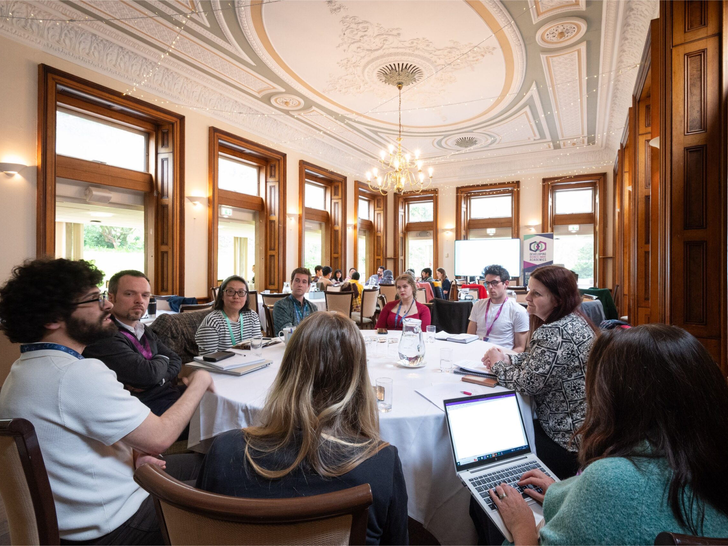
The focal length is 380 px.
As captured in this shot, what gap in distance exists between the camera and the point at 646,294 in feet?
13.2

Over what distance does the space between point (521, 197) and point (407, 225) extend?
3365mm

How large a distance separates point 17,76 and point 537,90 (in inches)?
274

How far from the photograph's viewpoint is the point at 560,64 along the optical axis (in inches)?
211

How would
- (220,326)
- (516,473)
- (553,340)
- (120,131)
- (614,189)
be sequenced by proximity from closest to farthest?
(516,473)
(553,340)
(220,326)
(120,131)
(614,189)

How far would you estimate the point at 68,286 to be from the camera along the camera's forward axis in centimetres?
119

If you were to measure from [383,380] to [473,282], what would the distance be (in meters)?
9.35

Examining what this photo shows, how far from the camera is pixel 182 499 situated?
66 cm

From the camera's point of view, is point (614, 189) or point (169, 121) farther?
point (614, 189)

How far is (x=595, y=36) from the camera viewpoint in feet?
15.3

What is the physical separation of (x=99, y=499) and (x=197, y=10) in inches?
193

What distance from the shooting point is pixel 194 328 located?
282 centimetres

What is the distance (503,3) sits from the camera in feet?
13.5

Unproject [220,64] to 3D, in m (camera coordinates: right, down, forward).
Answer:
(-2.03, -2.96, 5.50)

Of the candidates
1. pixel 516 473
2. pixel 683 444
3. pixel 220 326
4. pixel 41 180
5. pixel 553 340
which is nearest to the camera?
pixel 683 444

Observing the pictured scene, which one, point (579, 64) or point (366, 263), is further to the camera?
point (366, 263)

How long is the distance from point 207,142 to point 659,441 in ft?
23.1

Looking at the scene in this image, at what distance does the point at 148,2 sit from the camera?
13.6 feet

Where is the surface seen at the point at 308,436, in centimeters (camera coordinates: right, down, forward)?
(-12, 37, 86)

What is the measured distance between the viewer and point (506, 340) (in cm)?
306

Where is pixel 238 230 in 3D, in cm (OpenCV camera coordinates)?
(-374, -126, 1154)

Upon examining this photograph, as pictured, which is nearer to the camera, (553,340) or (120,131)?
(553,340)

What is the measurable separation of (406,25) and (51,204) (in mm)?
4750
